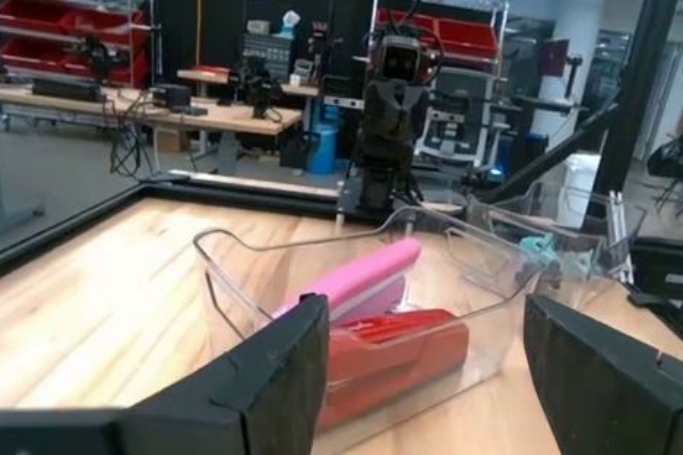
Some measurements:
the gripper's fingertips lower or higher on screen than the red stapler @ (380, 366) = Higher.
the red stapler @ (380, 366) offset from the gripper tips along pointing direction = 19 centimeters.
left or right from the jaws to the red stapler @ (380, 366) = Left.
